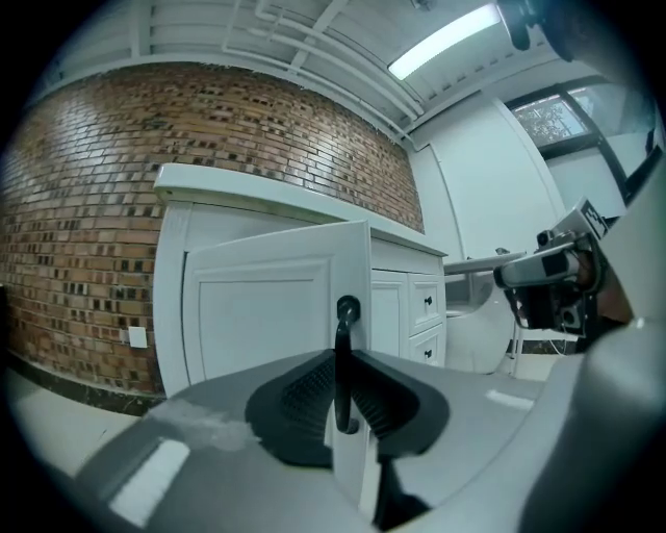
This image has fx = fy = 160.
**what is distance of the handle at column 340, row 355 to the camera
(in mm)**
About 101 mm.

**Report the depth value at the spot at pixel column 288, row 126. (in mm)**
About 834 mm.

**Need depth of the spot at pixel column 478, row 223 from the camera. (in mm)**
About 1142 mm.

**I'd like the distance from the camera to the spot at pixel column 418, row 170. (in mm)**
About 1635 mm.

